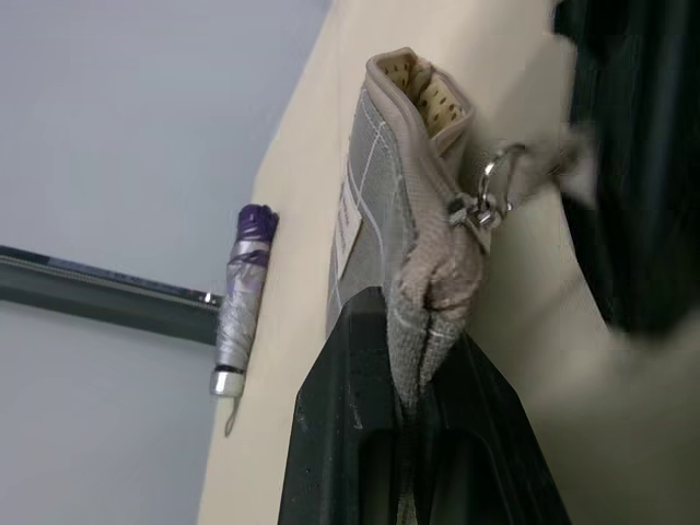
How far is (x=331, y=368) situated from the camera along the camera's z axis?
0.216ft

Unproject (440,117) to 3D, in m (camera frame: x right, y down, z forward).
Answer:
(0.032, -0.054, 0.156)

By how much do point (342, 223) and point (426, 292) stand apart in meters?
0.096

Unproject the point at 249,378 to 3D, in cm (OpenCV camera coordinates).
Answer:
(-10.6, 11.8, 44.7)

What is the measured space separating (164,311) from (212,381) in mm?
457

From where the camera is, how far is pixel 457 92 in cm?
16.1

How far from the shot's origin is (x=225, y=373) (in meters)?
0.455

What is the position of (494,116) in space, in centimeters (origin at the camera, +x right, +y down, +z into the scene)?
(5.6, -5.8, 16.7)

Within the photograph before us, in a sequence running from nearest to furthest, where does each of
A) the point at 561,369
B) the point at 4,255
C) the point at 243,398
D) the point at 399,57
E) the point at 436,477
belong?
the point at 436,477 < the point at 561,369 < the point at 399,57 < the point at 243,398 < the point at 4,255

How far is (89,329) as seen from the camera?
2.729 ft

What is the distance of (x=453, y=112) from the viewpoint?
5.95 inches

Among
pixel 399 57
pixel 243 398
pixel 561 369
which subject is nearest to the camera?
pixel 561 369

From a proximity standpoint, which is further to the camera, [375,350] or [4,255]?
[4,255]

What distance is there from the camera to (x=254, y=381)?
1.396 feet

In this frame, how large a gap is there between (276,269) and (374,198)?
36.5 cm

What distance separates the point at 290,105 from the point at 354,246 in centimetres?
65.2

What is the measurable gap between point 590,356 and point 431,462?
6.0 centimetres

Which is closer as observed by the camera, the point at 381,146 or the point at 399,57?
the point at 381,146

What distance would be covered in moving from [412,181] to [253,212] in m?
0.465

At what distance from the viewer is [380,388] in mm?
61

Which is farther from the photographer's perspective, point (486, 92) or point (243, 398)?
point (243, 398)

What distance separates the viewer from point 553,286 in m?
0.116

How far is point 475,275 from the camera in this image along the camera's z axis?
6.1 cm
